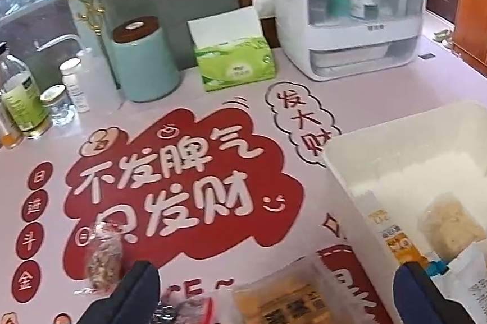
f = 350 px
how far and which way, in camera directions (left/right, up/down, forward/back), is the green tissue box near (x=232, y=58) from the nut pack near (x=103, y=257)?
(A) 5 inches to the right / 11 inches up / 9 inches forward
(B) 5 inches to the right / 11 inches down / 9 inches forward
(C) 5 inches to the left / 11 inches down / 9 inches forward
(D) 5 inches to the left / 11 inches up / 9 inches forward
A
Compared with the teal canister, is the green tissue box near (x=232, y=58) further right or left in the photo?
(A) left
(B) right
B
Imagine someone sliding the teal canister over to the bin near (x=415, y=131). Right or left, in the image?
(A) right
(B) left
A
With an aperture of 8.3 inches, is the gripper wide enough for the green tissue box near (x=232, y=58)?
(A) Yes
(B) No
A
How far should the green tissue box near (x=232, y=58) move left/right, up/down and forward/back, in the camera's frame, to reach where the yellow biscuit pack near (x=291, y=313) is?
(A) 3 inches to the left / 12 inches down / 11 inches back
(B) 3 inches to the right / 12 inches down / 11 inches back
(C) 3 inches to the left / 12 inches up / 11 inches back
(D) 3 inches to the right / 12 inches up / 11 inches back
B
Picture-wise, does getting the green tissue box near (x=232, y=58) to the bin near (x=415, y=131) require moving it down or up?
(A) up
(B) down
B
